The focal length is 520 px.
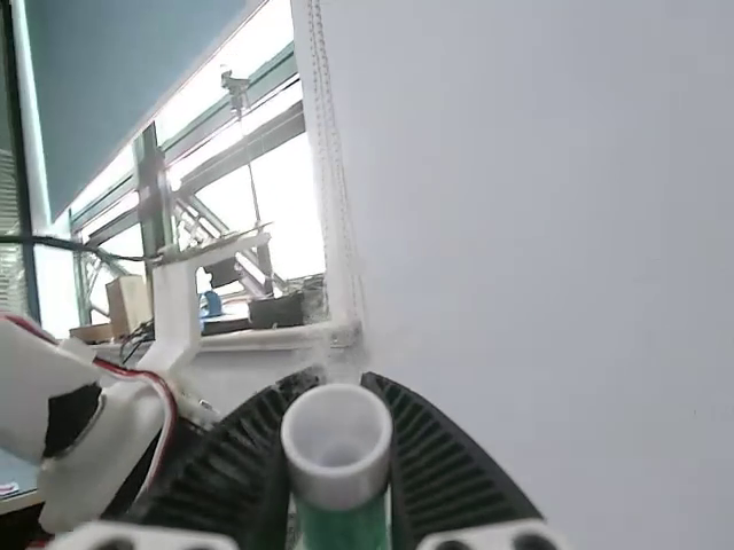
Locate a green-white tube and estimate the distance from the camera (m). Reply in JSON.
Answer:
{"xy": [335, 440], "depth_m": 0.111}

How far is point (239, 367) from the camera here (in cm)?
88.1

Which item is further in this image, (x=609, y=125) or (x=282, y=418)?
(x=609, y=125)

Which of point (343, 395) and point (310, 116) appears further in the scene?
point (310, 116)

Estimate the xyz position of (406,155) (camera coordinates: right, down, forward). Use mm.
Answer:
(34, -141, 605)

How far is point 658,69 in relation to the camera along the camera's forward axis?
0.43m

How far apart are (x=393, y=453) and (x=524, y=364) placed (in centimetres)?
44.1

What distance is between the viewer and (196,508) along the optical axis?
8.1 cm

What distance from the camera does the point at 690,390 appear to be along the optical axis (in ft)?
1.35

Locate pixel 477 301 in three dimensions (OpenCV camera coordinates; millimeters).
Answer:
(106, 28, 548)

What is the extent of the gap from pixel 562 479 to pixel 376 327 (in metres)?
0.27

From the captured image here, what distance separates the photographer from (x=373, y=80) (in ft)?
2.09

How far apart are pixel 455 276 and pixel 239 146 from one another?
2.212ft

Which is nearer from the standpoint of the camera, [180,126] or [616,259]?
[616,259]

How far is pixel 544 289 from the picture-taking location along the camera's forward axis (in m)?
0.50

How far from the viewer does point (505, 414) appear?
53.3 cm

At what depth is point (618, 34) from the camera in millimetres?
450

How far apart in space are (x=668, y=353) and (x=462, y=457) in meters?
0.40
